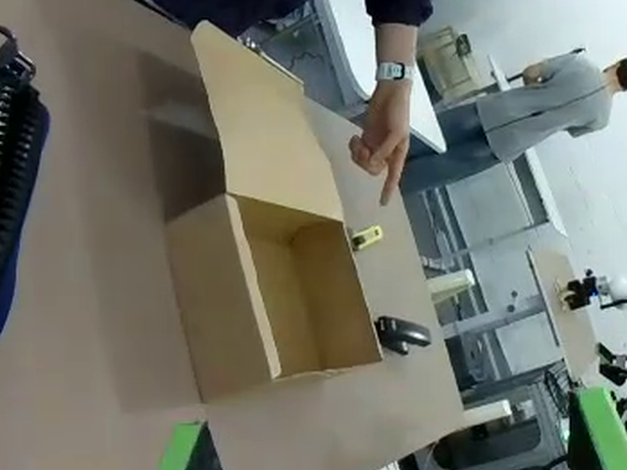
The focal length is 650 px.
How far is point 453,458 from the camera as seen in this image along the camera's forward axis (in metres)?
2.67

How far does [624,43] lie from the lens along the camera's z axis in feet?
12.33

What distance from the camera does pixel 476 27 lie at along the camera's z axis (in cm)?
428.7

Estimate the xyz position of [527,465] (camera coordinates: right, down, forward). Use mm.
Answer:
(834, 924, 2381)

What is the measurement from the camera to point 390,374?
968 millimetres

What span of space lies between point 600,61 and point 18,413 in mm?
4177

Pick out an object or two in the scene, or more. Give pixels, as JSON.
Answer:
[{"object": "box", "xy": [270, 291]}]

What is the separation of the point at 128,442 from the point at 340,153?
698mm

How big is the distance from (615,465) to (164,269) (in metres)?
0.56

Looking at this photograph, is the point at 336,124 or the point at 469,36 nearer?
the point at 336,124

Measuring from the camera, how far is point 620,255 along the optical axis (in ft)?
12.06

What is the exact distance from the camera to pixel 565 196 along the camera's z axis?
3887 mm

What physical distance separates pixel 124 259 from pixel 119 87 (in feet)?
0.64

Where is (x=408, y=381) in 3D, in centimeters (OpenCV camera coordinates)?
(15.0, 23.5, 101.8)

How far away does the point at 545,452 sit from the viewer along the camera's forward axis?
7.738ft

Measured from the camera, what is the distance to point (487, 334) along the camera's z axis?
3420mm

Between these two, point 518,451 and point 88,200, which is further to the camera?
point 518,451
